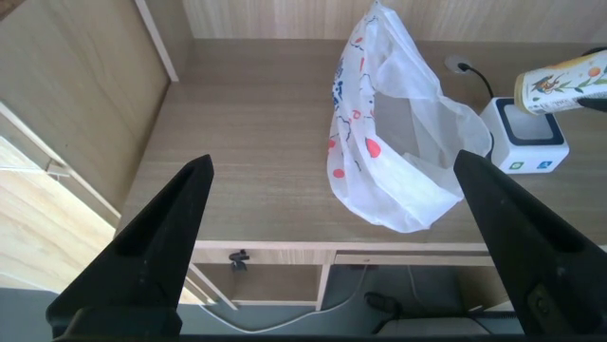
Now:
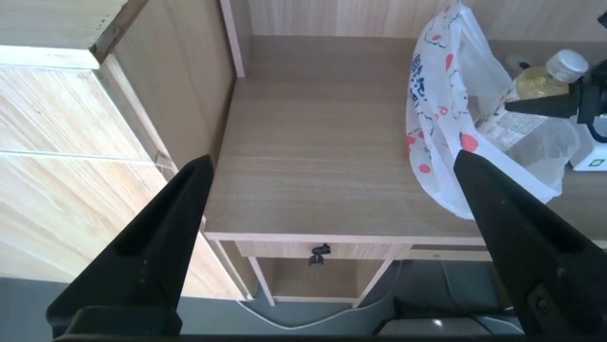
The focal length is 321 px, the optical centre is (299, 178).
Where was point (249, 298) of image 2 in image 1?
[211, 302]
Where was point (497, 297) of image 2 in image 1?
[460, 299]
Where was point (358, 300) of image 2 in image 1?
[318, 303]
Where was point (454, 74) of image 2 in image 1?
[363, 78]
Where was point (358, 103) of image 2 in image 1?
[289, 106]
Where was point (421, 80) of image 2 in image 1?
[340, 83]
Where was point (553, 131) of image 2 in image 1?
[473, 134]
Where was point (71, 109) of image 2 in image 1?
out of view
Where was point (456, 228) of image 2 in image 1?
[370, 233]
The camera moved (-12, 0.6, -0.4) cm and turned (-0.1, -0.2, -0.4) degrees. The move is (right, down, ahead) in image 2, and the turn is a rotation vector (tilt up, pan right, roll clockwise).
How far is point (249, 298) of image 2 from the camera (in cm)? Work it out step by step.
Match in image 1: (211, 302)
Lens distortion: small
Without the rotation = (211, 302) rotated by (0.1, 0.2, 0.4) degrees = (211, 301)
Shift in x = 211 − 249 = -38 px
Pixels from centre = 211 − 299 = -88 px
Depth = (focal length × move right − pixels from centre × move ahead) ÷ shift = (321 × (-12) − (-88) × (-0.4)) ÷ (-38) = (-3852 − 35.2) ÷ (-38) = -3887.2 ÷ (-38) = 102.3 cm
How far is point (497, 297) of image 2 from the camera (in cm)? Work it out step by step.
Match in image 1: (460, 299)
Lens distortion: small
Without the rotation = (460, 299) rotated by (0.1, 0.2, 0.4) degrees = (460, 300)
Shift in x = 460 − 497 = -37 px
Pixels from centre = 460 − 299 = 161 px
Depth = (focal length × move right − pixels from centre × move ahead) ÷ shift = (321 × (-12) − 161 × (-0.4)) ÷ (-37) = (-3852 − (-64.4)) ÷ (-37) = -3787.6 ÷ (-37) = 102.4 cm
